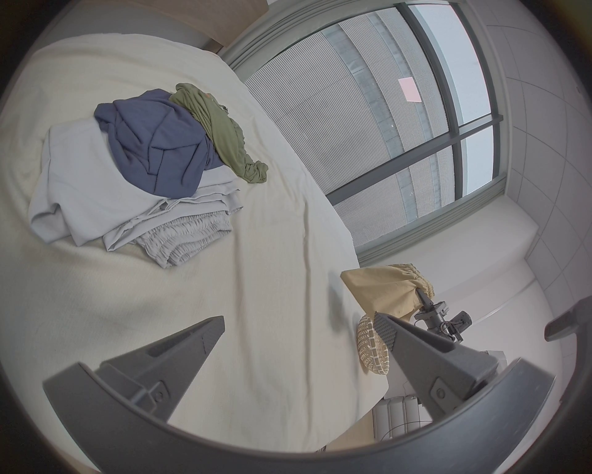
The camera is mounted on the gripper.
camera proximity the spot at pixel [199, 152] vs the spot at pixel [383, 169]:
the spot at pixel [199, 152]
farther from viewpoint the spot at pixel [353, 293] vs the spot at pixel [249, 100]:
the spot at pixel [249, 100]
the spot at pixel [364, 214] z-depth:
179.2 centimetres
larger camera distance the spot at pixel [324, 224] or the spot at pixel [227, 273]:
the spot at pixel [324, 224]
